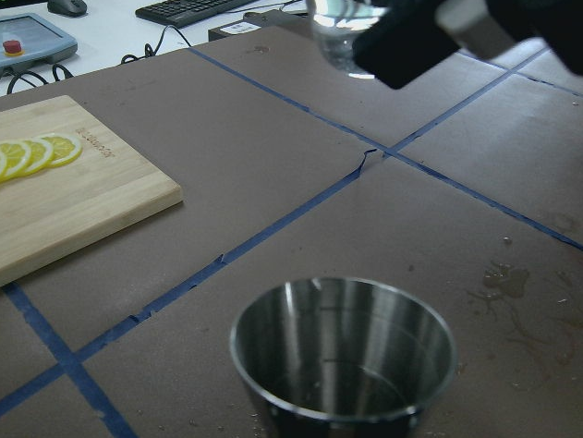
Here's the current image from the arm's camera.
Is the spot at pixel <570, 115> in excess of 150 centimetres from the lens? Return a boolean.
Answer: False
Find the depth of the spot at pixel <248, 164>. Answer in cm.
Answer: 47.2 centimetres.
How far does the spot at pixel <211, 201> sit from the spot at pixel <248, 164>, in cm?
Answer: 7.4 centimetres.
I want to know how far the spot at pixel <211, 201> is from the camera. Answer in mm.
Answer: 420 millimetres.
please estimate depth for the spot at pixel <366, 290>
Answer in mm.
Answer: 223 millimetres.
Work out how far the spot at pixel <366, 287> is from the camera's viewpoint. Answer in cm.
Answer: 22.6 centimetres.
